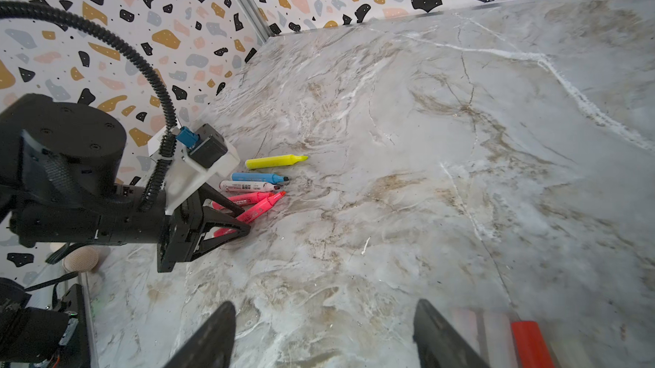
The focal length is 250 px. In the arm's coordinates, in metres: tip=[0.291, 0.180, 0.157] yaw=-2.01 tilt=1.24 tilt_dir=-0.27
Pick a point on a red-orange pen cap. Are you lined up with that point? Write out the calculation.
Red-orange pen cap: pixel (273, 200)
Where the gripper would land if lowered straight down: (406, 364)
Gap right in the picture ≈ -0.145 m
Gap up in the picture ≈ 0.182 m
Picture right, in the arm's axes = (cos(yaw), sin(yaw)) = (cos(-2.01), sin(-2.01)) = (-0.425, -0.905)
Picture up, in the arm's axes = (-sin(yaw), cos(yaw)) = (0.905, -0.425)
Move = gap right × picture right + gap up × picture up = -0.145 × (-0.425, -0.905) + 0.182 × (0.905, -0.425) = (0.226, 0.054) m
New position = tip + move = (0.291, 0.180) + (0.226, 0.054) = (0.517, 0.234) m
Length of the move = √(0.226² + 0.054²) = 0.232 m
Lined up (within 0.02 m)? 0.232 ≥ 0.02, so no
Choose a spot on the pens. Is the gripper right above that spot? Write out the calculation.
Pens: pixel (273, 161)
Where the gripper would land if lowered straight down: (406, 364)
Gap right in the picture ≈ -0.150 m
Gap up in the picture ≈ 0.248 m
Picture right, in the arm's axes = (cos(yaw), sin(yaw)) = (cos(-2.01), sin(-2.01)) = (-0.425, -0.905)
Picture up, in the arm's axes = (-sin(yaw), cos(yaw)) = (0.905, -0.425)
Move = gap right × picture right + gap up × picture up = -0.150 × (-0.425, -0.905) + 0.248 × (0.905, -0.425) = (0.288, 0.030) m
New position = tip + move = (0.291, 0.180) + (0.288, 0.030) = (0.579, 0.210) m
Length of the move = √(0.288² + 0.030²) = 0.290 m
Lined up (within 0.02 m)? 0.290 ≥ 0.02, so no
